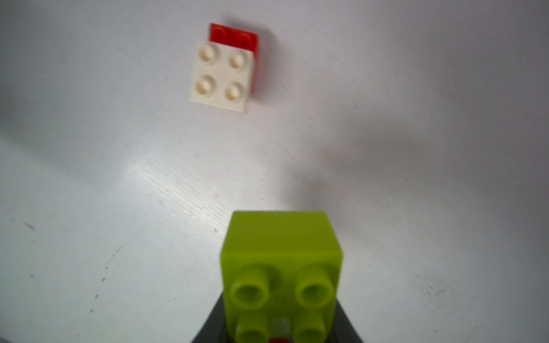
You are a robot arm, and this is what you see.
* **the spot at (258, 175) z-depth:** 158 mm
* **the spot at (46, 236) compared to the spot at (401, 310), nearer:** the spot at (46, 236)
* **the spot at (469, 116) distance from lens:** 157 mm
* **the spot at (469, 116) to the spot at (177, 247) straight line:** 266 mm
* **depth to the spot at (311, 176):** 160 mm
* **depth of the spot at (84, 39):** 132 mm
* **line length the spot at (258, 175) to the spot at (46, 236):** 185 mm
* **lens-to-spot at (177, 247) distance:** 169 mm
